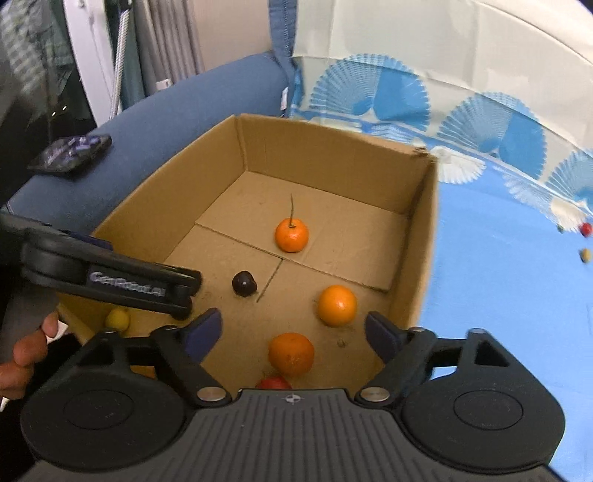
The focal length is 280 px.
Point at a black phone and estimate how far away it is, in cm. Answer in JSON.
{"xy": [69, 154], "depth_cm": 25.2}
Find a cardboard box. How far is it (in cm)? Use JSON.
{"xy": [208, 213], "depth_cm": 37.1}
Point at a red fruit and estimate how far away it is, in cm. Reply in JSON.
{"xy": [277, 382], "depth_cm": 20.6}
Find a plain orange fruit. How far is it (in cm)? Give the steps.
Pixel: (291, 352)
Edge pixels: (268, 354), (314, 354)
Size in pixels = 314 − 268 = 46 px
Actual size ≈ 3.8 cm
Distance = focal length × actual size ÷ size in pixels = 280 × 3.8 ÷ 46 = 23.1 cm
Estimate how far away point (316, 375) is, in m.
0.233
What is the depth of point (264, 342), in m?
0.257
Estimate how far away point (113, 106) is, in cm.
56.5
